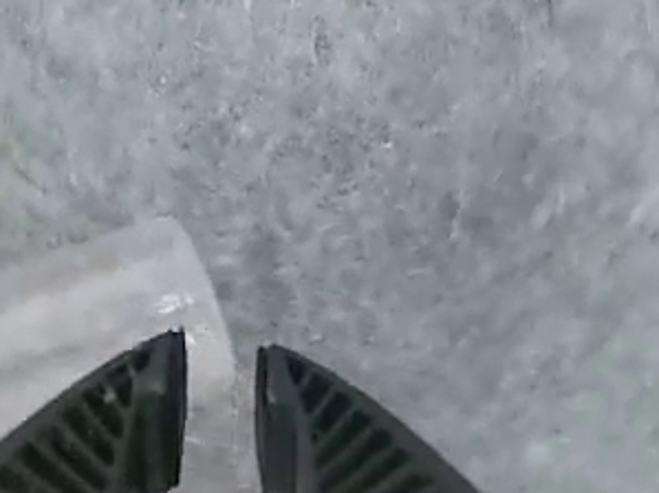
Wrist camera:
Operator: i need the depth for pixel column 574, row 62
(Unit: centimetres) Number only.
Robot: 29.3
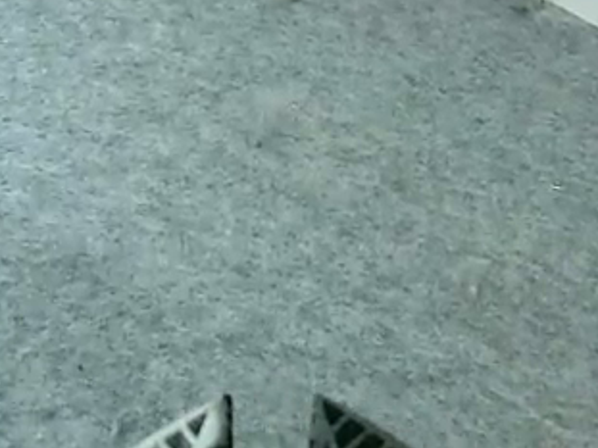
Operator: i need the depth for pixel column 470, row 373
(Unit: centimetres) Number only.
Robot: 28.2
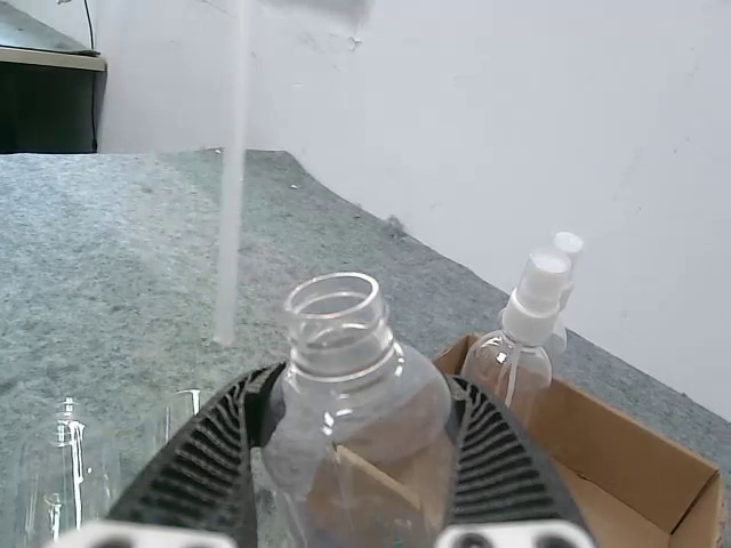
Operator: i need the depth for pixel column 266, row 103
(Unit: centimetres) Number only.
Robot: 78.5
